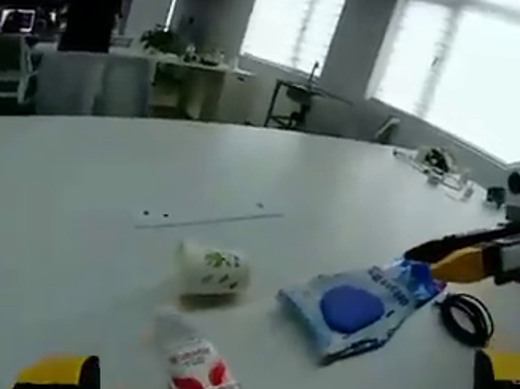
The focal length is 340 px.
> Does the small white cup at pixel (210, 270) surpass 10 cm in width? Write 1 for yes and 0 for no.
0
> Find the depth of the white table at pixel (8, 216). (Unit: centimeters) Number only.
37.7
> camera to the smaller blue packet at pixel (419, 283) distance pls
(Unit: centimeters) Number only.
54.9
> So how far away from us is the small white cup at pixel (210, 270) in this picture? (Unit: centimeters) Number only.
36.9
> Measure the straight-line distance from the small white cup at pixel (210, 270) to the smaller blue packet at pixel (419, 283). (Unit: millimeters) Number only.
370
